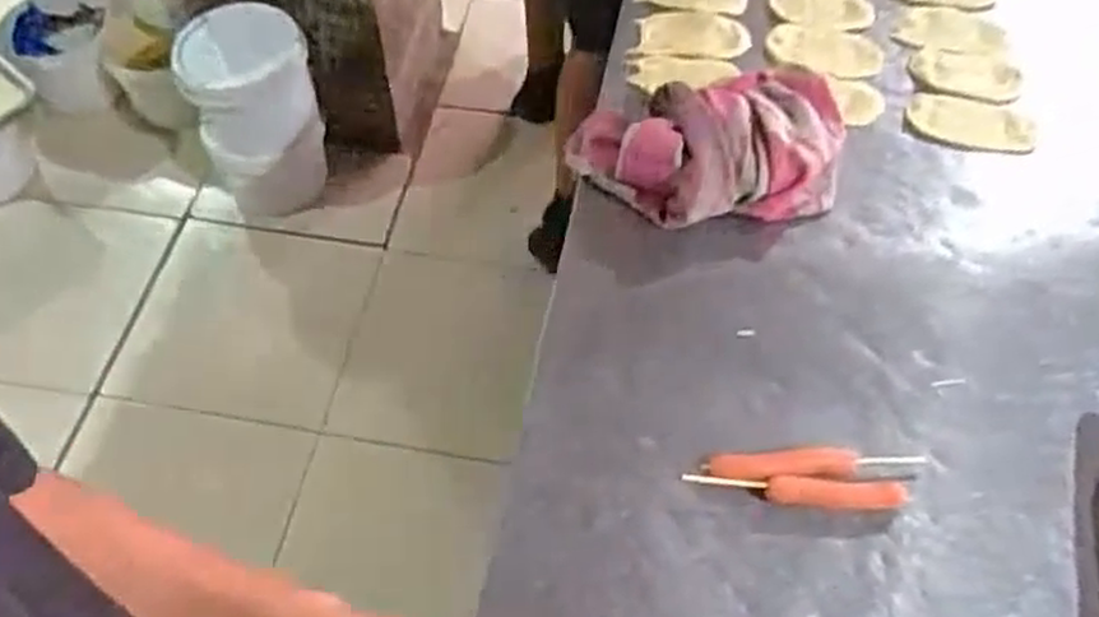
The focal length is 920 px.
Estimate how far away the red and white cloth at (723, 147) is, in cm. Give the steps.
Edge pixels: (567, 164), (844, 124)
True span ≈ 22.2 cm
Span in the image = √((844 - 567)² + (164 - 124)²) = 280 px
Depth = focal length · true span / span in the image = 920 · 22.2 / 280 = 72.9 cm
